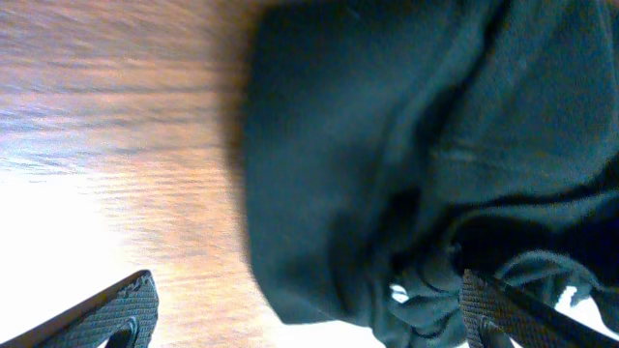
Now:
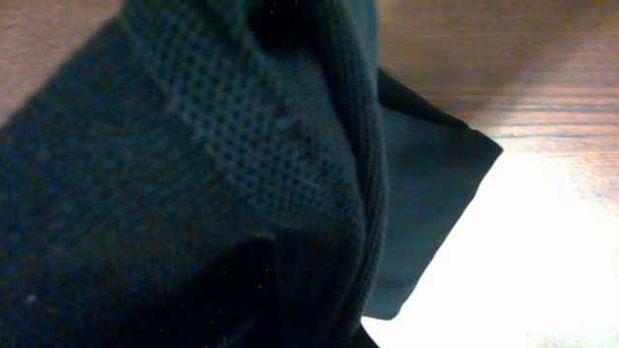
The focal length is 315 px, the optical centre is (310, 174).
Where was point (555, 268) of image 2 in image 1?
out of view
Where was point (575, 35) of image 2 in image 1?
out of view
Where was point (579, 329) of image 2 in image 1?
out of view
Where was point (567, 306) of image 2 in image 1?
out of view
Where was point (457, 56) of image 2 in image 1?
out of view
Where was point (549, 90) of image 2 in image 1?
out of view
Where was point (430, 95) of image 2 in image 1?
out of view
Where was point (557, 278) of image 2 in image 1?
out of view
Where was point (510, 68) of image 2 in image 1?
out of view
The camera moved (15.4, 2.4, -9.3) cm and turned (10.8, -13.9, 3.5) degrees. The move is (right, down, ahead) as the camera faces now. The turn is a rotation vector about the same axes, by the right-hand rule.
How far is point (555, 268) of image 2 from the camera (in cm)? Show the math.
Match in image 1: out of view, so can't triangulate
Estimated depth ~ 27.0 cm
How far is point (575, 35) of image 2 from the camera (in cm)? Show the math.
Match in image 1: out of view, so can't triangulate
Estimated depth ~ 22.2 cm
